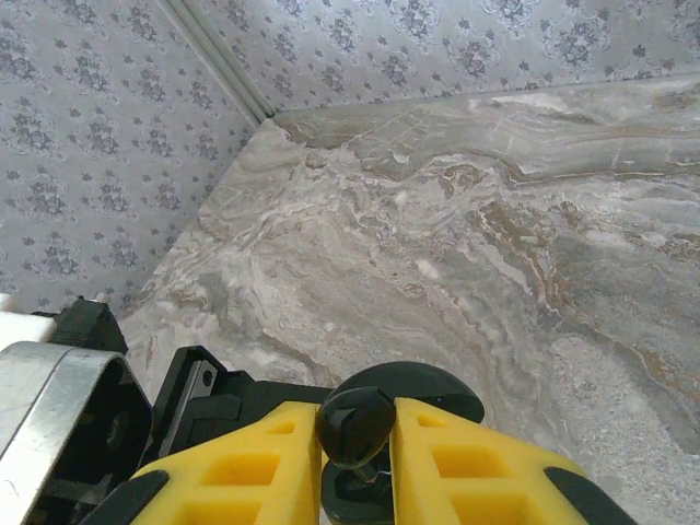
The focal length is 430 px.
Q1. I need to know: is the surface at (388, 354) nearer the camera than the case @ (366, 502) is? Return a boolean.
A1. false

Q2. How far from the camera would you say the surface at (663, 68) is? In inches, please.
A2. 17.3

Q3. Next, the distance between the surface at (663, 68) and the case @ (366, 502). In inches, please.
A3. 20.8

Q4. Estimate depth: the surface at (474, 220). In inches, please.
A4. 16.9

Q5. What is the range offset of the surface at (365, 56) behind the surface at (606, 322)? In inches, please.
A5. 11.3

Q6. Let me know the depth of the surface at (663, 244). In inches, please.
A6. 13.0

Q7. Check whether the distance from the camera to the surface at (108, 176) is below 10 inches. Return a boolean.
A7. false

